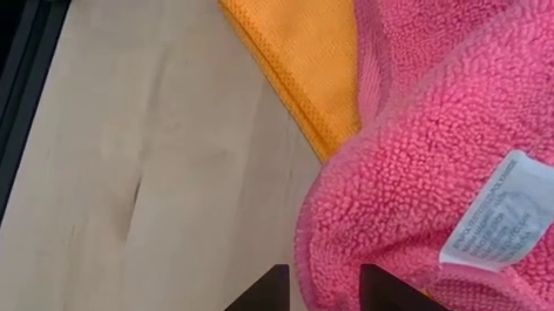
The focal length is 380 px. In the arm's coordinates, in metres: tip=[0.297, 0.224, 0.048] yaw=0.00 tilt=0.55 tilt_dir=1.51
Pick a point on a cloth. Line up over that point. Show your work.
Cloth: pixel (298, 34)
Spot straight below the gripper: (313, 281)
Offset right in the picture ≈ -0.007 m
Offset up in the picture ≈ 0.121 m
Picture right, in the arm's axes = (cos(yaw), sin(yaw)) = (cos(0.00), sin(0.00)) = (1.000, 0.000)
Picture up, in the arm's axes = (-sin(yaw), cos(yaw)) = (0.000, 1.000)
Move = offset right * picture right + offset up * picture up = -0.007 * (1.000, 0.000) + 0.121 * (0.000, 1.000) = (-0.007, 0.121) m
Goal = tip + move = (0.297, 0.224) + (-0.007, 0.121) = (0.290, 0.345) m
Distance to move = sqrt((-0.007)^2 + 0.121^2) = 0.121 m
Lined up before moving (within 0.02 m)? 0.121 >= 0.02, so no
